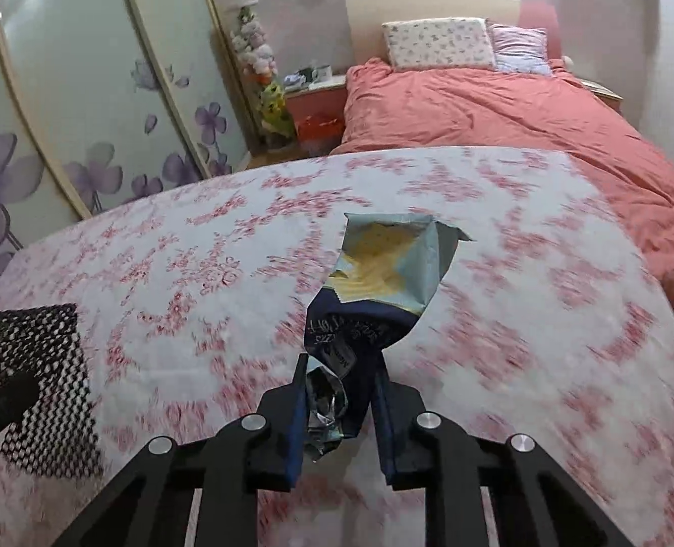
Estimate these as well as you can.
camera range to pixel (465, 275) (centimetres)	18
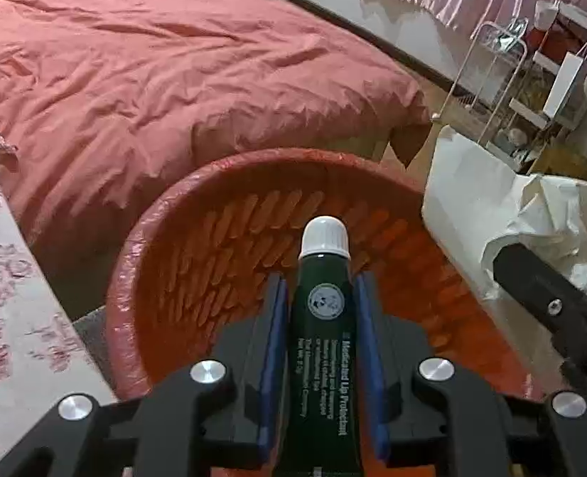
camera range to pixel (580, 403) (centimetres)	6
